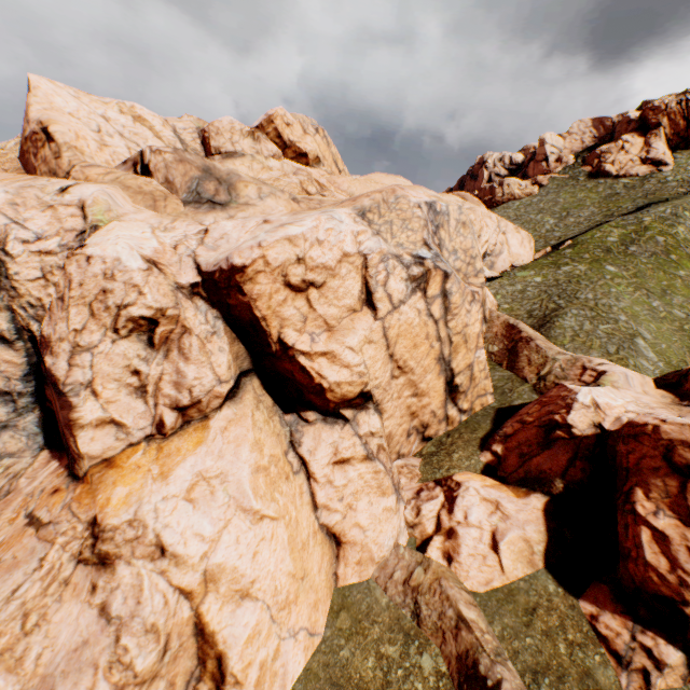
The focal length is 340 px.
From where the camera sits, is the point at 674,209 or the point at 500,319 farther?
the point at 674,209

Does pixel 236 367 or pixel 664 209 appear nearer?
pixel 236 367

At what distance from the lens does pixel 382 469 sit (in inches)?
670

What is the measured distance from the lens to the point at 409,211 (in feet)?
65.6

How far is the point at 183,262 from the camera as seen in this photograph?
56.5 feet

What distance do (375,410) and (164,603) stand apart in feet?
37.2

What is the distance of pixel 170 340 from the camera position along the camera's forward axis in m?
14.9

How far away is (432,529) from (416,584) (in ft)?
9.12

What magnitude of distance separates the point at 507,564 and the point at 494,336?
785 inches

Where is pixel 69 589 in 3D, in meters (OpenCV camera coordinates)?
(-9.27, 8.22, 11.61)

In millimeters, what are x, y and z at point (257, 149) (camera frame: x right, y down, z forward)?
(-8866, -19745, 34812)

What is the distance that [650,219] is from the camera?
42.3 meters

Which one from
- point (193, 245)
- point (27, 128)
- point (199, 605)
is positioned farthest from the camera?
point (27, 128)

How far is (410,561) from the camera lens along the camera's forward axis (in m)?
15.4

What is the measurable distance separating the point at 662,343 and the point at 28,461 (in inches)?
1703

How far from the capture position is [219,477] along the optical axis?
45.9 feet

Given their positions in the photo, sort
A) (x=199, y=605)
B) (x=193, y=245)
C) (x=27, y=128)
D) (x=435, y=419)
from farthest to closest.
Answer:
(x=27, y=128) > (x=435, y=419) > (x=193, y=245) > (x=199, y=605)

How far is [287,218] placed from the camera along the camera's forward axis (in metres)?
20.3

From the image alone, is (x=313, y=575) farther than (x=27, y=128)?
No

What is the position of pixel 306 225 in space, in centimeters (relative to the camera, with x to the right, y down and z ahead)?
(-177, -550, 1592)

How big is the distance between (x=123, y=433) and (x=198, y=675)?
30.3 ft

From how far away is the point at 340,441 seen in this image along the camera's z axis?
17094 mm

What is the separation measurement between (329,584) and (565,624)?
926 cm
